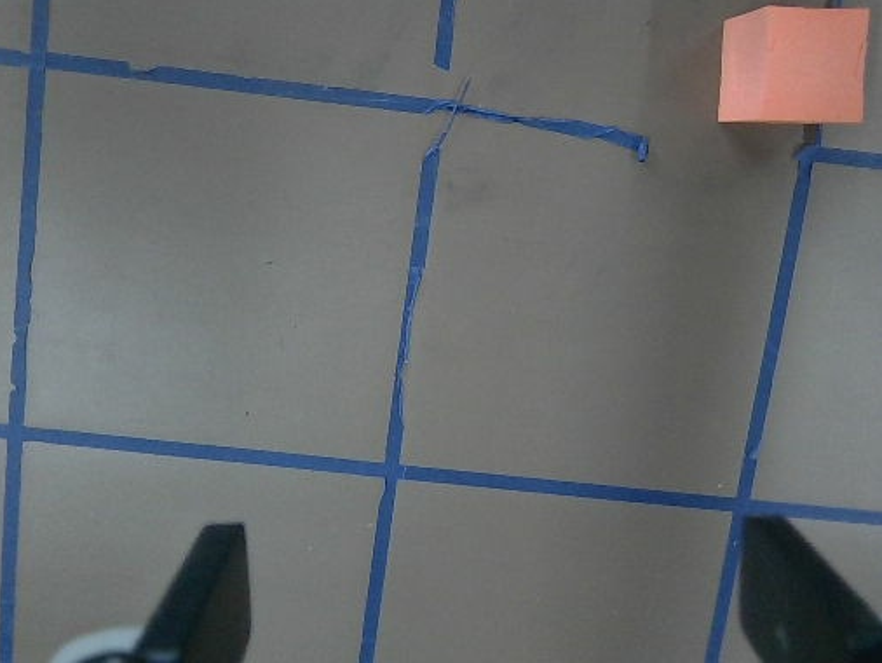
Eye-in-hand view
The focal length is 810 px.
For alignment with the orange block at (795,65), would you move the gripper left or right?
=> Right!
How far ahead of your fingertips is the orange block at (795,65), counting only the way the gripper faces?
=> I'd say 0.300 metres.
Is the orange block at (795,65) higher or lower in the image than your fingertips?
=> In the image, the orange block at (795,65) appears higher than the fingertips.
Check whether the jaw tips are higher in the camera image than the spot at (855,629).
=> Yes.
